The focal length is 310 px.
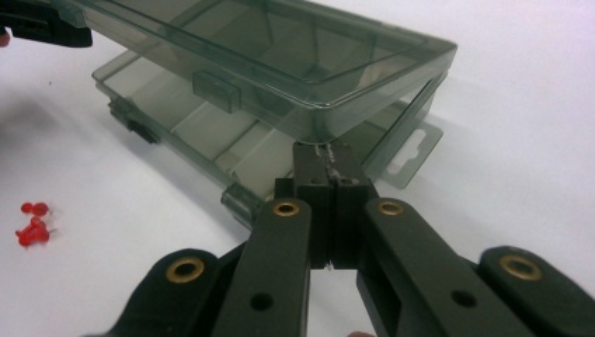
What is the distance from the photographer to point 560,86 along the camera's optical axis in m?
0.204

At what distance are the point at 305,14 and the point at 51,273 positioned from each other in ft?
0.749

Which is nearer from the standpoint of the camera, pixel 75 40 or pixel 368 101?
pixel 368 101

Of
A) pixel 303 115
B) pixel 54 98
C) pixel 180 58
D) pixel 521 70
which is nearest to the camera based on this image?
pixel 303 115

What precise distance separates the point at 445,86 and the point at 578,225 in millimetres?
115

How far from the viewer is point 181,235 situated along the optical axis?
6.97 inches

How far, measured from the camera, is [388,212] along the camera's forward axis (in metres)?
0.074

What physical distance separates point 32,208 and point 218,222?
0.126m

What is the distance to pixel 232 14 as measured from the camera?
0.760 ft

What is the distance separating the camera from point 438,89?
21.7 cm

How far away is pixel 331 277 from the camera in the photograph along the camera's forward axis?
0.502ft

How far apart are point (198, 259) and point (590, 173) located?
20.9cm

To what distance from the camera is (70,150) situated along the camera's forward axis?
230mm

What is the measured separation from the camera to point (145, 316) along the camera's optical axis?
4.9 centimetres

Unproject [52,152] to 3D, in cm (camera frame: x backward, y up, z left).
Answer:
(-23.2, 1.2, 18.7)

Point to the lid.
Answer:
(281,48)

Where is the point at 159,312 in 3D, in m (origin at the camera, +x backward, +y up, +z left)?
(-0.050, -0.024, 0.023)

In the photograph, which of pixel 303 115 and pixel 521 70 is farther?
pixel 521 70
